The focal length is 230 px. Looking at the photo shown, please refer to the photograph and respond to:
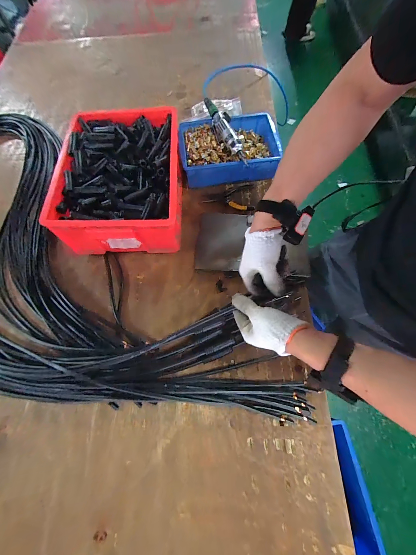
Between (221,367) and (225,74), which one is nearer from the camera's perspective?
(221,367)

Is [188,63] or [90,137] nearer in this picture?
[90,137]

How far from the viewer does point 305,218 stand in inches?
16.34

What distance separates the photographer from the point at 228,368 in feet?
1.689

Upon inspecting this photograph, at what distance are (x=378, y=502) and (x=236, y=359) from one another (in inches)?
46.26

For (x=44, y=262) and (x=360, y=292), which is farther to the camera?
(x=44, y=262)

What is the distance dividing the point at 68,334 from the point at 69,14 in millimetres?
1854

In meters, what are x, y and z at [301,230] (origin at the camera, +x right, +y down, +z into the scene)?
(0.173, -0.087, 0.422)

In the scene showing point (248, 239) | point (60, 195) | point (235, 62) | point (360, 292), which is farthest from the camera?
point (235, 62)

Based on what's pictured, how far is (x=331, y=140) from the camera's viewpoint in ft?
1.106

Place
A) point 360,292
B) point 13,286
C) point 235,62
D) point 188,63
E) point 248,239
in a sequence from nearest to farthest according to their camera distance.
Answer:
point 248,239
point 360,292
point 13,286
point 188,63
point 235,62

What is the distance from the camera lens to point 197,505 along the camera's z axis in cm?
42.4

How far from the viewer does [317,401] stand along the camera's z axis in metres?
0.484

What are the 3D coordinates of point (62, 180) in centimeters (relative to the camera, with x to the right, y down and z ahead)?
(-35.9, -23.7, 55.6)

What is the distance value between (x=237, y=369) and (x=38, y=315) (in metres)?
0.520

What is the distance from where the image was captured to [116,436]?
1.568 ft

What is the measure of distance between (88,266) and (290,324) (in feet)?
1.751

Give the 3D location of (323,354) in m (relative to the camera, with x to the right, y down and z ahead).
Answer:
(0.167, 0.110, 0.325)

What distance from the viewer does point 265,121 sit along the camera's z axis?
73.0 centimetres

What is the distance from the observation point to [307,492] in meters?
0.429

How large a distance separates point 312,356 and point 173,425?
333mm

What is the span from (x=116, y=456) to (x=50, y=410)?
181 millimetres

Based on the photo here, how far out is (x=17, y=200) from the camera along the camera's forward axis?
723 millimetres
